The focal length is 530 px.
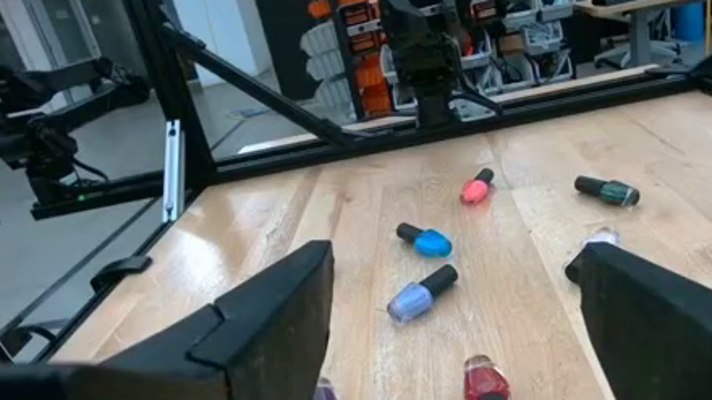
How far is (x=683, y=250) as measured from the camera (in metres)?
0.382

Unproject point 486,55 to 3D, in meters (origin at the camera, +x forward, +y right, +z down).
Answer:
(2.059, 0.525, -0.577)

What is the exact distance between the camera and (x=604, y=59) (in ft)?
8.532

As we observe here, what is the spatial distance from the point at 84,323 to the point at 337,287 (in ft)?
0.786

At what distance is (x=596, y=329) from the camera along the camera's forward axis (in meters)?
0.096

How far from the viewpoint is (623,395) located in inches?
3.43

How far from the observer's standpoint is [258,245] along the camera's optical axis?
0.574 meters

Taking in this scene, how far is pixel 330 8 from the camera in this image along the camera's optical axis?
2478 millimetres

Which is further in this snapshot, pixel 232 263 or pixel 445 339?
pixel 232 263

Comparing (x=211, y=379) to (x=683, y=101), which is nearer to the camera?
(x=211, y=379)

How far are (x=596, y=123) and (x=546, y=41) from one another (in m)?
1.525

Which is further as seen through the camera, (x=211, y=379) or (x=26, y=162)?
(x=26, y=162)

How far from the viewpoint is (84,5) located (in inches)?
166.64

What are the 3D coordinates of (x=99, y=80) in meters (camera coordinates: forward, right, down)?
(0.887, -0.415, -0.196)

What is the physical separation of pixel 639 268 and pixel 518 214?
0.427 m

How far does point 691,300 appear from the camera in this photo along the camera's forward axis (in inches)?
2.90

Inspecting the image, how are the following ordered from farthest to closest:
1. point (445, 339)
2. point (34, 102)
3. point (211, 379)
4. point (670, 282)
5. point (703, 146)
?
point (34, 102), point (703, 146), point (445, 339), point (670, 282), point (211, 379)

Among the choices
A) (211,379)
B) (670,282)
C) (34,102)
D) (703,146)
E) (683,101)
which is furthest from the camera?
(34,102)

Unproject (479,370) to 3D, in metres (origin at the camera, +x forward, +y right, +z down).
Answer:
(0.304, 0.071, 0.097)

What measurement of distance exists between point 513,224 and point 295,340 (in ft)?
1.401

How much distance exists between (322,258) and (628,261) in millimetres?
54

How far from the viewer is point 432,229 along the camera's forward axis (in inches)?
20.19

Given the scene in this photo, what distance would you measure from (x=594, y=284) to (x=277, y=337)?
0.193 ft
